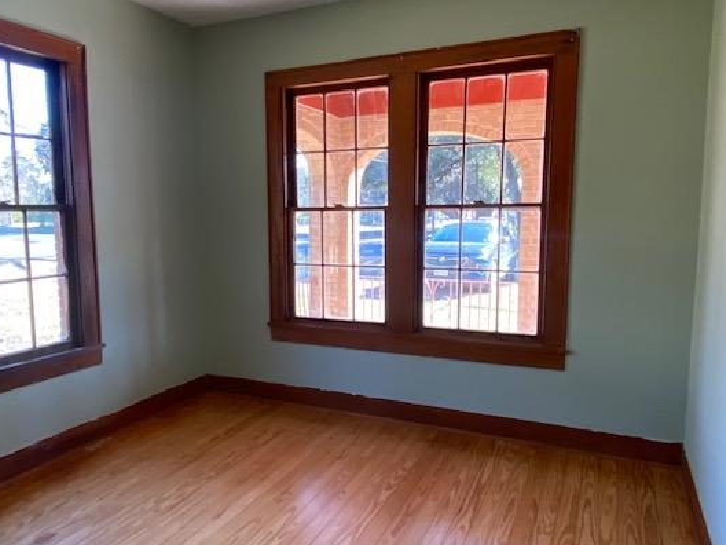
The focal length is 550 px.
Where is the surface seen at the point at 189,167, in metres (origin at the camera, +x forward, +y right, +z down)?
(4.05, -1.30, -0.78)

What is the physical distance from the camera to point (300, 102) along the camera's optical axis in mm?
3870

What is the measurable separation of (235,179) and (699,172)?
290 cm

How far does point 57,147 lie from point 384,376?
2.46 m

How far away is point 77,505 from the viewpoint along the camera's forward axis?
2557mm

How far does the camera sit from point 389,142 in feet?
11.6

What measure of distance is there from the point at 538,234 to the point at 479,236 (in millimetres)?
347

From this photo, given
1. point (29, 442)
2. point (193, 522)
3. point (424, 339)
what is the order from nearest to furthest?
point (193, 522) → point (29, 442) → point (424, 339)

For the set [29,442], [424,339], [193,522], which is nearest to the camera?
[193,522]

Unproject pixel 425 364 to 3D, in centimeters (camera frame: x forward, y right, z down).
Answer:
(358, 41, 60)

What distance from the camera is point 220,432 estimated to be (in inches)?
136

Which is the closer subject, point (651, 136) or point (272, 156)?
point (651, 136)

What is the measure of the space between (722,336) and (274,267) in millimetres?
2715

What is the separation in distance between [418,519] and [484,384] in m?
1.14

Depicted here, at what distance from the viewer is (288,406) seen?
155 inches

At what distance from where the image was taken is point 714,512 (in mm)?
2181

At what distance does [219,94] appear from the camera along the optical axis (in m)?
4.01

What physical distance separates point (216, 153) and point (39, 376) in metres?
1.98

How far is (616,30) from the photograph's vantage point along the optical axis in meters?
2.98

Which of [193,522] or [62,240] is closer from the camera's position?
[193,522]

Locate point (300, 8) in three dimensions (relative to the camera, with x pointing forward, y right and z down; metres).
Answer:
(3.68, -0.42, -1.76)

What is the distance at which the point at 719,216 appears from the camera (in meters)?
2.43

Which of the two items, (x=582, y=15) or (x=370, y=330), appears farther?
(x=370, y=330)
